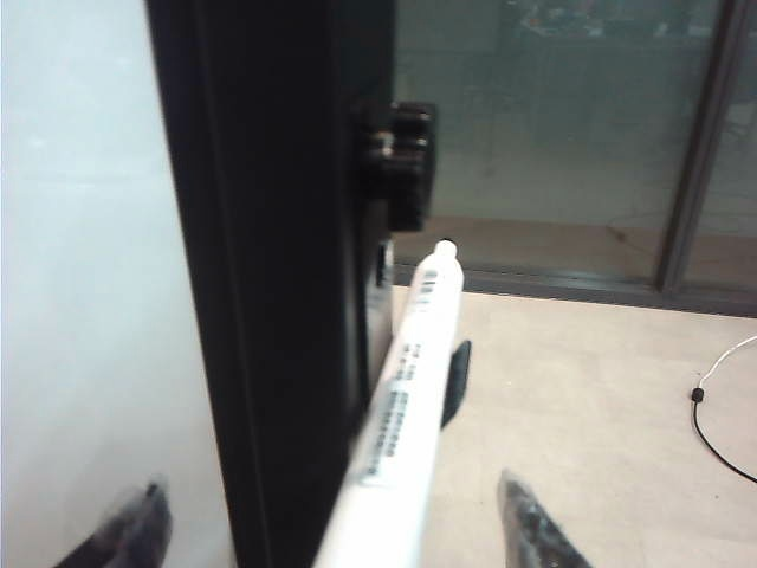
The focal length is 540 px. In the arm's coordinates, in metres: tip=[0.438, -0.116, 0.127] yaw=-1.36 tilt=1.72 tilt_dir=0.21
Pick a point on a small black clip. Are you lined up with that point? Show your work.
Small black clip: at (454, 385)
Spot straight below the gripper: (334, 491)
Error right in the image ≈ 0.023 m
Error up in the image ≈ 0.026 m
Image right, in the arm's axes = (cos(yaw), sin(yaw)) = (cos(-1.36), sin(-1.36)) = (0.209, -0.978)
Image up, in the arm's axes = (-sin(yaw), cos(yaw)) = (0.978, 0.209)
Move = error right · image right + error up · image up = 0.023 · (0.209, -0.978) + 0.026 · (0.978, 0.209) = (0.030, -0.017) m
Target = tip + move = (0.438, -0.116) + (0.030, -0.017) = (0.468, -0.133) m
Length of the move = √(0.030² + (-0.017)²) = 0.034 m
Lined up (within 0.02 m)? 0.034 ≥ 0.02, so no
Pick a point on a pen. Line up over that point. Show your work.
Pen: at (402, 401)
Spot straight below the gripper: (334, 491)
Error right in the image ≈ 0.012 m
Error up in the image ≈ 0.012 m
Image right, in the arm's axes = (cos(yaw), sin(yaw)) = (cos(-1.36), sin(-1.36)) = (0.209, -0.978)
Image up, in the arm's axes = (-sin(yaw), cos(yaw)) = (0.978, 0.209)
Move = error right · image right + error up · image up = 0.012 · (0.209, -0.978) + 0.012 · (0.978, 0.209) = (0.014, -0.009) m
Target = tip + move = (0.438, -0.116) + (0.014, -0.009) = (0.452, -0.125) m
Length of the move = √(0.014² + (-0.009)²) = 0.017 m
Already lined up (within 0.02 m)? 0.017 < 0.02, so yes
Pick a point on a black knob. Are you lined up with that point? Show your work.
Black knob: at (398, 154)
Spot straight below the gripper: (334, 491)
Error right in the image ≈ 0.009 m
Error up in the image ≈ 0.011 m
Image right, in the arm's axes = (cos(yaw), sin(yaw)) = (cos(-1.36), sin(-1.36)) = (0.209, -0.978)
Image up, in the arm's axes = (-sin(yaw), cos(yaw)) = (0.978, 0.209)
Move = error right · image right + error up · image up = 0.009 · (0.209, -0.978) + 0.011 · (0.978, 0.209) = (0.013, -0.007) m
Target = tip + move = (0.438, -0.116) + (0.013, -0.007) = (0.451, -0.123) m
Length of the move = √(0.013² + (-0.007)²) = 0.015 m
Lined up (within 0.02 m)? 0.015 < 0.02, so yes
